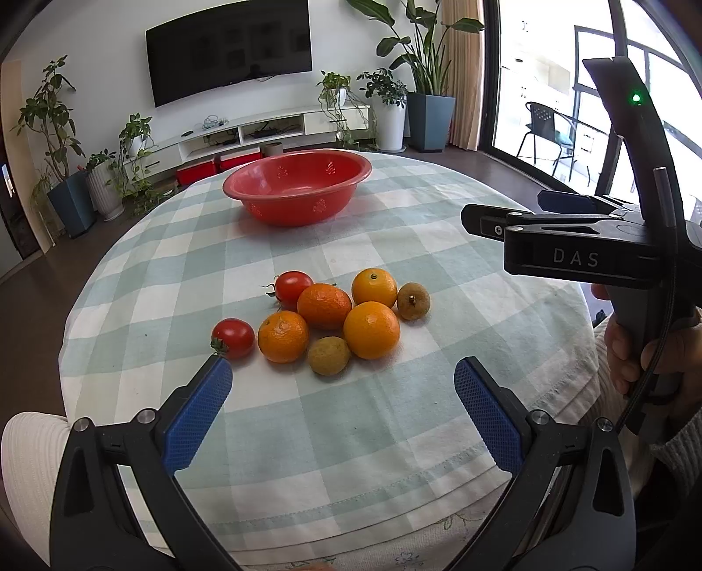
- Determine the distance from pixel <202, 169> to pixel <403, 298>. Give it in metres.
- Looks like 2.2 metres.
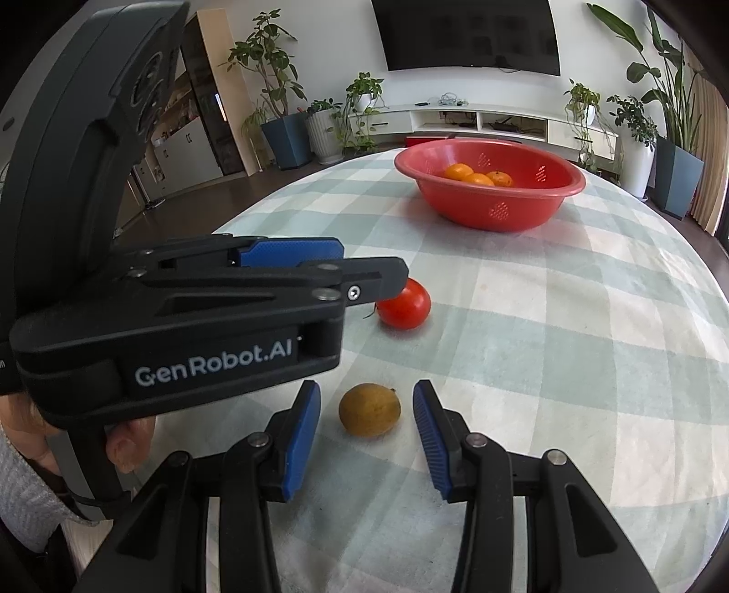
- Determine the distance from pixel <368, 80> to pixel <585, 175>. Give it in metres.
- Looks like 2.1 metres.
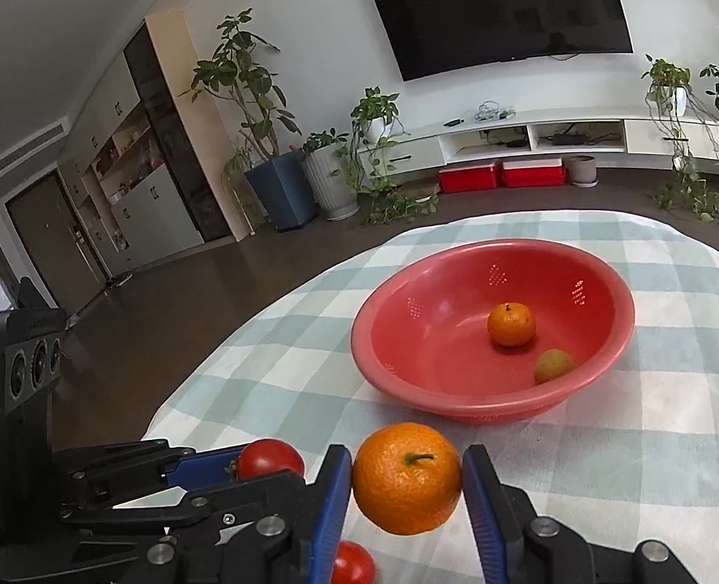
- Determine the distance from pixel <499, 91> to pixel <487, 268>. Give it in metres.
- Looks like 2.0 metres.
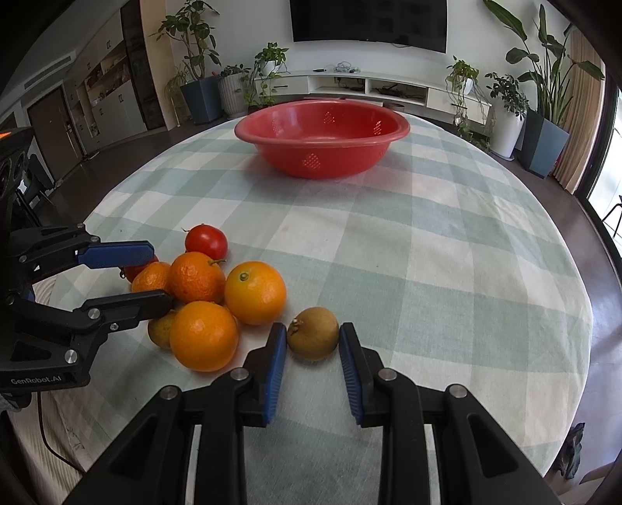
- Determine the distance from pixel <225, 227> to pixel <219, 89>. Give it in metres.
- Looks like 2.5 metres.
